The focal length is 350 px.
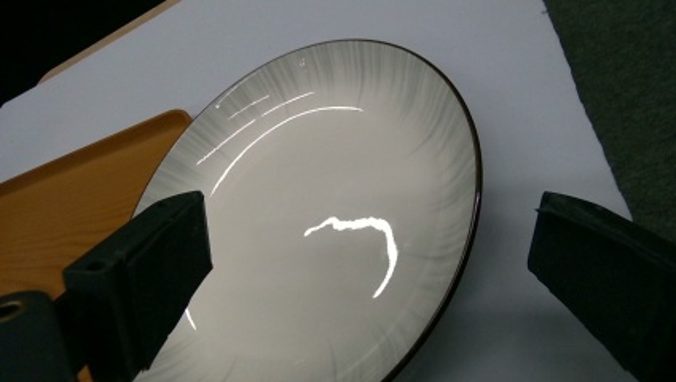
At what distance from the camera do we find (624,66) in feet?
2.823

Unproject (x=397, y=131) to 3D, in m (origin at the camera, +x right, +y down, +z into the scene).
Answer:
(0.027, -0.026, 0.153)

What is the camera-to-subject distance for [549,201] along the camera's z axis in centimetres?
8.2

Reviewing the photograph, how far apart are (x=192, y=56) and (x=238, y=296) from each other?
0.862 ft

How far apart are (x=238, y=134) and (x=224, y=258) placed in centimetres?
7.3

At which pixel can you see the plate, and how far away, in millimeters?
(319, 144), 180 millimeters

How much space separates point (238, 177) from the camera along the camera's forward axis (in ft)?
0.652

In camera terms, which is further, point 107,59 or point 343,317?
point 107,59

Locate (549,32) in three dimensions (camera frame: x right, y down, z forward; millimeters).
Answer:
(99, -74, 161)

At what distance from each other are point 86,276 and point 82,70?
565mm

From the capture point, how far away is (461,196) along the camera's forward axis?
0.392ft

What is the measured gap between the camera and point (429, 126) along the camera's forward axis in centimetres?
13.8

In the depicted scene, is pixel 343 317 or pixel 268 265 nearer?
pixel 343 317

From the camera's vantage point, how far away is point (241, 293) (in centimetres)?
16.3

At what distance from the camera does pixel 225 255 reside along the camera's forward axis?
0.178m

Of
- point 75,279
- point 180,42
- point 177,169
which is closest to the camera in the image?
point 75,279

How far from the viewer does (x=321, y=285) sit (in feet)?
0.475

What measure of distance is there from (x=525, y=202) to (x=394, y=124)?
0.062 m
